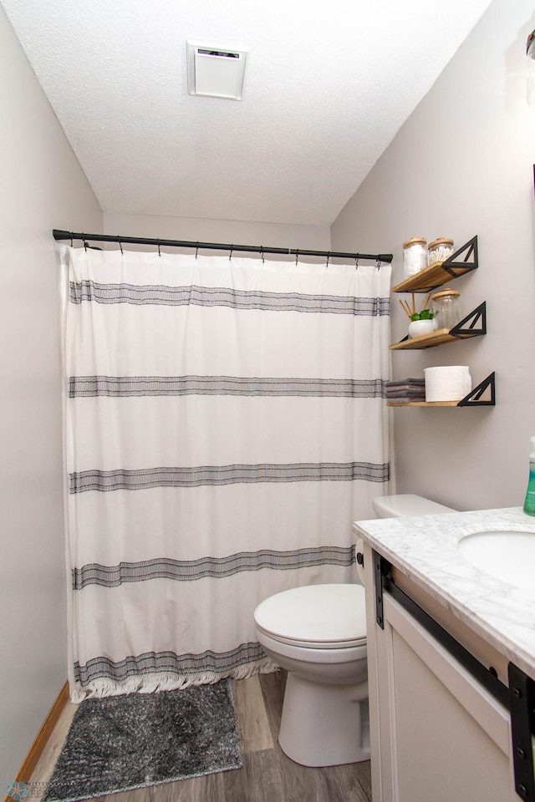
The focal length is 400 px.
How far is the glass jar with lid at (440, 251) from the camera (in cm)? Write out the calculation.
Edge pixels: (441, 237), (441, 263)
Real size: about 9.3 cm
Size in the image = 263 - 237 = 26 px
Depth = focal length * real size / size in the image = 400 * 9.3 / 26 = 143.1 cm
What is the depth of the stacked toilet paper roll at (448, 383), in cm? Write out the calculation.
Edge pixels: (424, 383), (471, 383)
Real size: about 15.8 cm
Size in the image = 471 - 424 = 47 px
Depth = focal length * real size / size in the image = 400 * 15.8 / 47 = 134.5 cm
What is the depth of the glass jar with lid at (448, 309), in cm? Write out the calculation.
Edge pixels: (446, 288), (446, 328)
Real size: about 14.4 cm
Size in the image = 328 - 288 = 40 px
Depth = focal length * real size / size in the image = 400 * 14.4 / 40 = 144.0 cm
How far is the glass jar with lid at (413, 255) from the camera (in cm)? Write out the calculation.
Edge pixels: (412, 237), (413, 275)
Real size: about 14.6 cm
Size in the image = sqrt((413 - 412)^2 + (275 - 237)^2) = 38 px
Depth = focal length * real size / size in the image = 400 * 14.6 / 38 = 153.7 cm
